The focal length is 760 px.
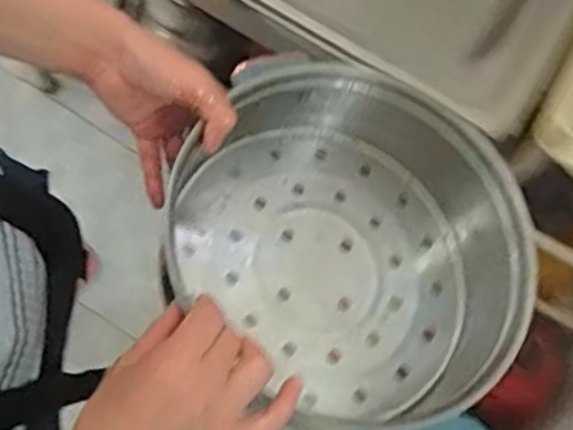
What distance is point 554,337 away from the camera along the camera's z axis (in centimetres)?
120.8

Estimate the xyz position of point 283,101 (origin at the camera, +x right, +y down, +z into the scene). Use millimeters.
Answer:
(-2, -90, 603)

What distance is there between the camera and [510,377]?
1226mm

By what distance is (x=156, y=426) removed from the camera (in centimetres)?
39.7

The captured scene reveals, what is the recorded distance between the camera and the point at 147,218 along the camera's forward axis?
139.7 cm

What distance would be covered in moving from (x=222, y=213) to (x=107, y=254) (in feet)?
2.724

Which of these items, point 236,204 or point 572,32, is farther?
point 572,32

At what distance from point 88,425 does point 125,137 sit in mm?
1074

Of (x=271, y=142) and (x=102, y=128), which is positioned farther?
(x=102, y=128)

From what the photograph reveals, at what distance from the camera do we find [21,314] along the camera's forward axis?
1.635ft

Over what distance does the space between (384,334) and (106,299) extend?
2.787ft

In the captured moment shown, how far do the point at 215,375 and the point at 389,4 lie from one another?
77.5 centimetres

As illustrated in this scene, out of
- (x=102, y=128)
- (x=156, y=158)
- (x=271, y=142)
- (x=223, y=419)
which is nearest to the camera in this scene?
(x=223, y=419)

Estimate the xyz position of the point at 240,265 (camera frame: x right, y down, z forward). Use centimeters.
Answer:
(-3.6, 3.9, 58.0)

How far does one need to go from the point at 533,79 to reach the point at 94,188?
0.788 meters

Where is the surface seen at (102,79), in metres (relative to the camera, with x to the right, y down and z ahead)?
(-0.123, -0.091, 0.499)

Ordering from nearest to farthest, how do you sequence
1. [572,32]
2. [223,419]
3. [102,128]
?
1. [223,419]
2. [572,32]
3. [102,128]

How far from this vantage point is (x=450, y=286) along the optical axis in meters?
0.620

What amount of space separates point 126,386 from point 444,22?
2.587ft

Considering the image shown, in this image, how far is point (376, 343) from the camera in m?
0.592

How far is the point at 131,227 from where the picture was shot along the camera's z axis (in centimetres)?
139.1

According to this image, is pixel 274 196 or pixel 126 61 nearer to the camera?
pixel 126 61

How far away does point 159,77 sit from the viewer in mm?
493
